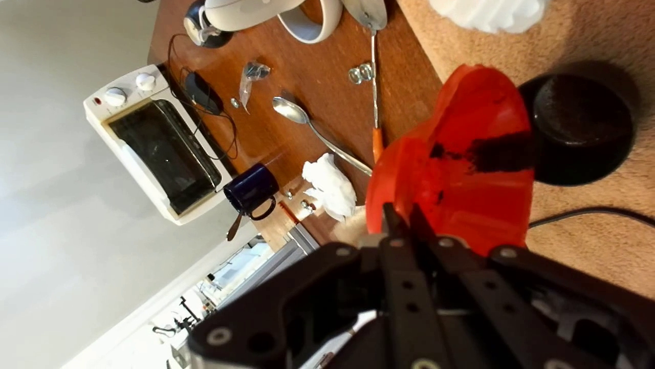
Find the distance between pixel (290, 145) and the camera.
Roughly 688 millimeters from the viewpoint.
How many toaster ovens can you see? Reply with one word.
One
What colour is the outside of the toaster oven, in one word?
White
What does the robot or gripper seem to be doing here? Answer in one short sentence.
It seems to be holding or moving a red translucent object above a table.
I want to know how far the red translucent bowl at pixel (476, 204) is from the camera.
Somewhere near 208 millimeters.
